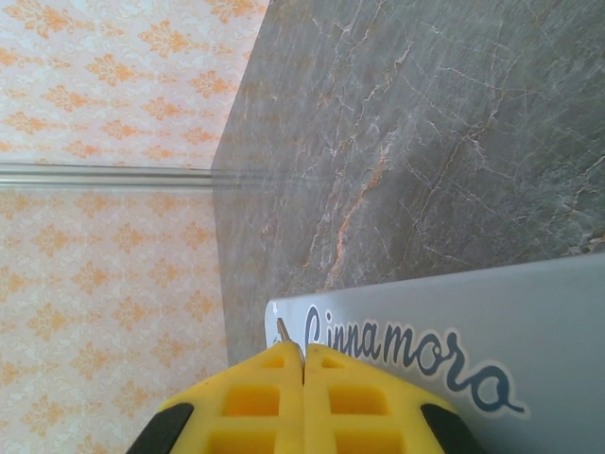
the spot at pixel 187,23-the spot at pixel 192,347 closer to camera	spot at pixel 187,23
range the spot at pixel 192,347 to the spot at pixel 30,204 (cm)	39
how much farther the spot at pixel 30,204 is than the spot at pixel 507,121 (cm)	51
